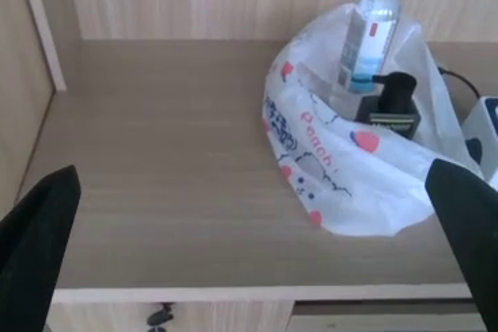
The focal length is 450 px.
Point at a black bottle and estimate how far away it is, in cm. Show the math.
Position in the image: (387, 109)
Edges: (385, 126), (402, 72)
Size in pixels = √((402 − 385)² + (126 − 72)²) = 57 px
Actual size ≈ 5.7 cm
Distance = focal length × actual size / size in pixels = 450 × 5.7 / 57 = 45.0 cm
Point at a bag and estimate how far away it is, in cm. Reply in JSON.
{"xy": [353, 168], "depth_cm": 44.9}
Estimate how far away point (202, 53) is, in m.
0.677
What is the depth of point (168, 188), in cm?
51.1
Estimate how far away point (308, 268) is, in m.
0.452
